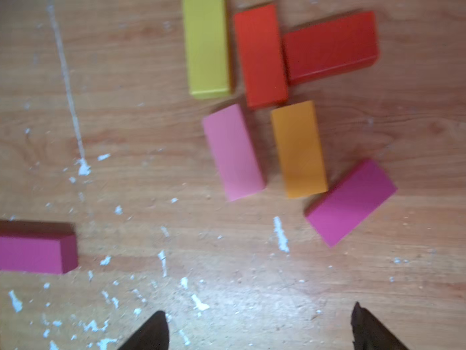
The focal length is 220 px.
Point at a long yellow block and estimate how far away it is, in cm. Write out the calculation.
Pixel: (294, 123)
Endpoints: (278, 154), (320, 145)
Apparent size = √((320 − 278)² + (154 − 145)²) = 43 px
Physical size ≈ 3.0 cm
Depth = focal length × physical size ÷ apparent size = 220 × 3.0 ÷ 43 = 15.3 cm
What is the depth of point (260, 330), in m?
0.191
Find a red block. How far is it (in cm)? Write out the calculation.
Pixel: (334, 47)
Endpoints: (285, 59), (376, 36)
Apparent size = √((376 − 285)² + (59 − 36)²) = 94 px
Physical size ≈ 6.1 cm
Depth = focal length × physical size ÷ apparent size = 220 × 6.1 ÷ 94 = 14.3 cm
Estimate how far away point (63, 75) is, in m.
0.188
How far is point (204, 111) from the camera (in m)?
0.179
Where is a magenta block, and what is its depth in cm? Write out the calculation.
Pixel: (365, 188)
Endpoints: (317, 231), (383, 171)
Apparent size = √((383 − 317)² + (231 − 171)²) = 89 px
Physical size ≈ 6.0 cm
Depth = focal length × physical size ÷ apparent size = 220 × 6.0 ÷ 89 = 14.8 cm
